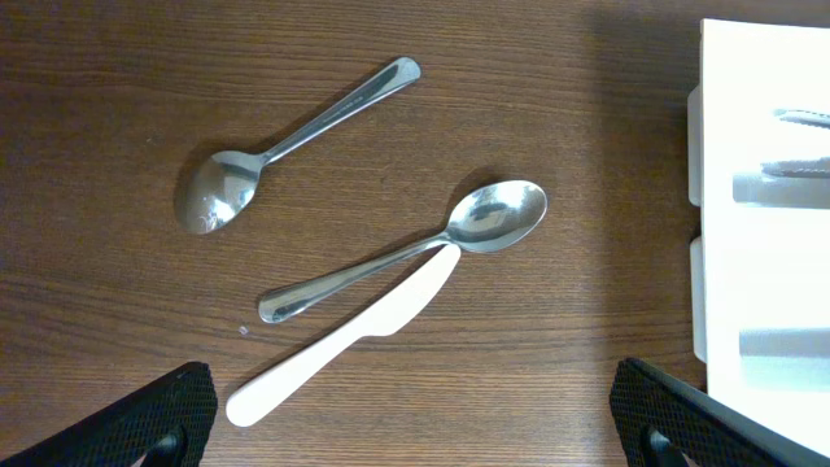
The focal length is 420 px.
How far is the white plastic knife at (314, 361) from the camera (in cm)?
26.4
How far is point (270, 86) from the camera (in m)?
0.285
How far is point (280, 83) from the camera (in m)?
0.286
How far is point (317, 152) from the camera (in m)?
0.282
